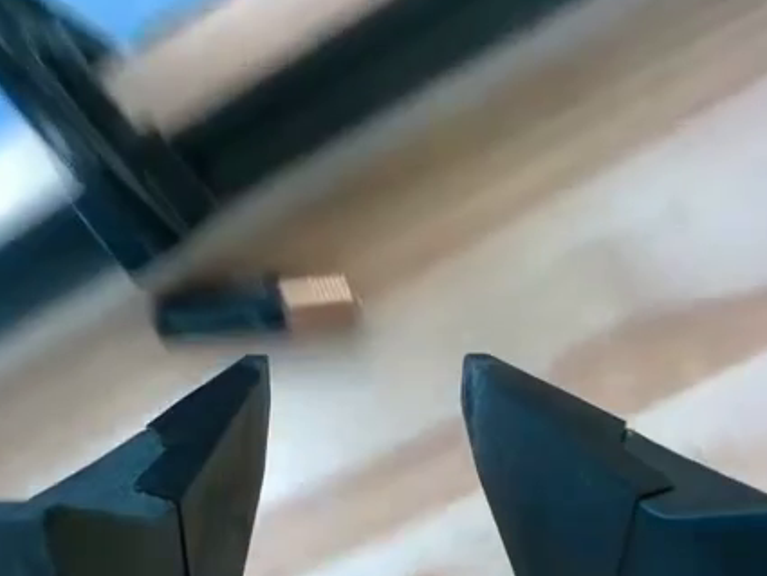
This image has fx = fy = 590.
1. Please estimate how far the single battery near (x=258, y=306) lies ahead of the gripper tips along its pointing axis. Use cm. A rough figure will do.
About 3 centimeters along the axis.
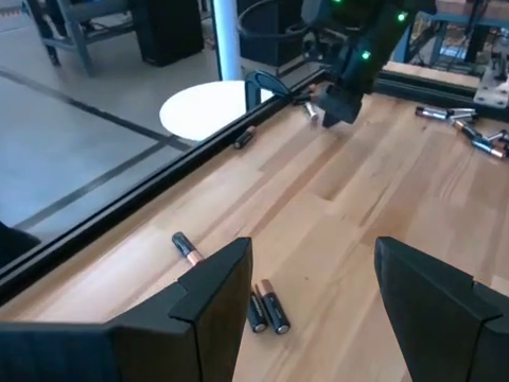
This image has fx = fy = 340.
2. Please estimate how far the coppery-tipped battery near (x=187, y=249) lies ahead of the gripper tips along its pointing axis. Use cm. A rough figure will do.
About 20 centimeters along the axis.
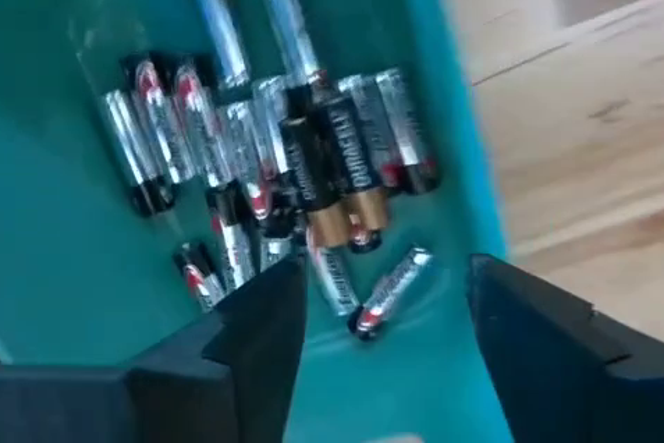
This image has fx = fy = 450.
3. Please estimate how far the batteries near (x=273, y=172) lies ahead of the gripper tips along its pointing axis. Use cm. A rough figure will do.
About 7 centimeters along the axis.
